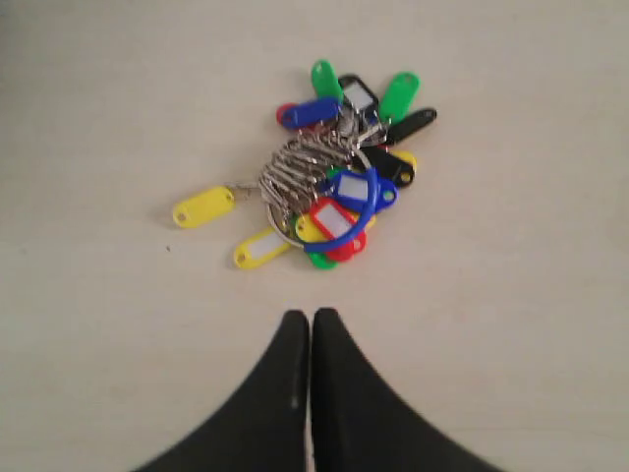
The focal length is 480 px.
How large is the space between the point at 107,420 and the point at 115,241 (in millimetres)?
127

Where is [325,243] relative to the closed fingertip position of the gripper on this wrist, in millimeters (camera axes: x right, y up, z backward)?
(9, 13, -205)

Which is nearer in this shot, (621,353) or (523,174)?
(621,353)

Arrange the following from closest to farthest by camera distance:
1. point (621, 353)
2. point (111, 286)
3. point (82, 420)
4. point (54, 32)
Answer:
point (621, 353), point (82, 420), point (111, 286), point (54, 32)

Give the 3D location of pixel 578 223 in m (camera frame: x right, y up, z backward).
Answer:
(0.173, -0.005, -0.319)

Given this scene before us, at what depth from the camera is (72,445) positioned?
329 mm

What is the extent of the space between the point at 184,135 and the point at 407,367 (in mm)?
247

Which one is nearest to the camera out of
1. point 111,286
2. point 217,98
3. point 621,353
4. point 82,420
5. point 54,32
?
point 621,353

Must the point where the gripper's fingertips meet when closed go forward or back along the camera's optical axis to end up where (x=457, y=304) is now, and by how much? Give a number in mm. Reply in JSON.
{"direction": "forward", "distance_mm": 194}

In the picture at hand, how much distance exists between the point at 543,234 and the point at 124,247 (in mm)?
299

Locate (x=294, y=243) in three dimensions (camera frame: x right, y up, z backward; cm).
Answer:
(-1.3, -1.9, -33.7)

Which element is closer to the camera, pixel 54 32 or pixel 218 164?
pixel 218 164

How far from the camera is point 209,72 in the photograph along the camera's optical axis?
1.361 ft

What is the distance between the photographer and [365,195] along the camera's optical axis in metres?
0.332

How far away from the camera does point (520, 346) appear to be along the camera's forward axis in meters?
0.300

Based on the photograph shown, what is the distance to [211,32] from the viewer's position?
0.430m

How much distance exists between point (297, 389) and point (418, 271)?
0.255 meters

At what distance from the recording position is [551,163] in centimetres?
33.5

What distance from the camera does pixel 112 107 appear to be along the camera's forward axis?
1.376 ft

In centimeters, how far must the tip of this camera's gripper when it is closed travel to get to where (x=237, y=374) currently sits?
22.3

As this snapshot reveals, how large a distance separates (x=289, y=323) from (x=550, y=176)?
0.284m

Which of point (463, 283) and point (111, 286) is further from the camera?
point (111, 286)

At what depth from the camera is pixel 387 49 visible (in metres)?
0.391

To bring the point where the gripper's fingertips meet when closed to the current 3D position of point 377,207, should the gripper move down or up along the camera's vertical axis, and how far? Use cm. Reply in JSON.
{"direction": "up", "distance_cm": 3.7}

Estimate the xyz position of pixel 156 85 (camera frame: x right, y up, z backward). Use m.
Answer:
(-0.135, 0.113, -0.420)

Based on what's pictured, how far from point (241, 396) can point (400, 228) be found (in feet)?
0.886

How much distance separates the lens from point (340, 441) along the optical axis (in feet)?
0.217
